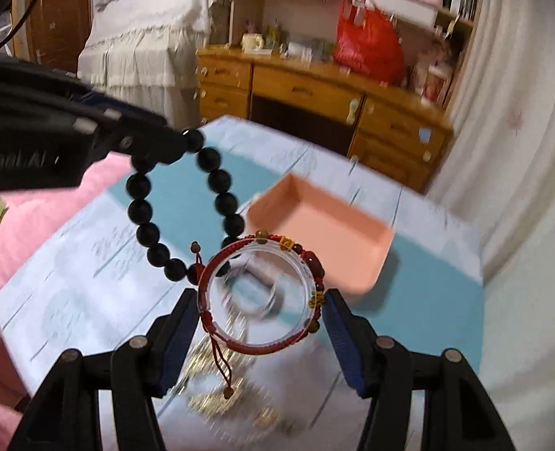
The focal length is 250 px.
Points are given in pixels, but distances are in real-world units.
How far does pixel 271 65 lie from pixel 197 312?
1.04 m

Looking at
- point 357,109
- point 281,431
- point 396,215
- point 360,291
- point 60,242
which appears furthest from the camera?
point 357,109

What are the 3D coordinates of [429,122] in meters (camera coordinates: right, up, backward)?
(0.536, 0.358, -0.700)

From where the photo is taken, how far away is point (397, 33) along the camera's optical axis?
0.71 m

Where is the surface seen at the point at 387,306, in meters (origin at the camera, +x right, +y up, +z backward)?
(0.142, -0.103, -0.285)

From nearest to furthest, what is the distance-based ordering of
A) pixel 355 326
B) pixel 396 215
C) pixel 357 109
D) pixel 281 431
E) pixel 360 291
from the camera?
pixel 355 326 < pixel 281 431 < pixel 360 291 < pixel 396 215 < pixel 357 109

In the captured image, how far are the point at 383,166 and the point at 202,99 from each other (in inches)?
37.06

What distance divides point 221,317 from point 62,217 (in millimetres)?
553

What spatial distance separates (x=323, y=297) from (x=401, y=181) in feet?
3.08

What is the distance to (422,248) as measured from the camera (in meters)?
0.36

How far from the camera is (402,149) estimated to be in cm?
82.2

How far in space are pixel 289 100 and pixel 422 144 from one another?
55.4 centimetres

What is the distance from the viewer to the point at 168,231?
320mm

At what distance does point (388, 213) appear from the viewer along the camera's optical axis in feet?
1.32

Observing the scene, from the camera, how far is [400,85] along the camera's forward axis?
0.95 metres

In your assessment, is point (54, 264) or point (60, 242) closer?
point (54, 264)

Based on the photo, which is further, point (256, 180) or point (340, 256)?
point (256, 180)

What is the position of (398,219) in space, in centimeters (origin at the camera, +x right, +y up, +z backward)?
(21.0, 1.0, -39.7)

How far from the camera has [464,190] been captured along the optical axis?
0.49 meters

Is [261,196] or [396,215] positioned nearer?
[261,196]

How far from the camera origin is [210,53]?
939 mm

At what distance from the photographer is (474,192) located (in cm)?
47.0

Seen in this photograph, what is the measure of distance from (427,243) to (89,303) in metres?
0.51
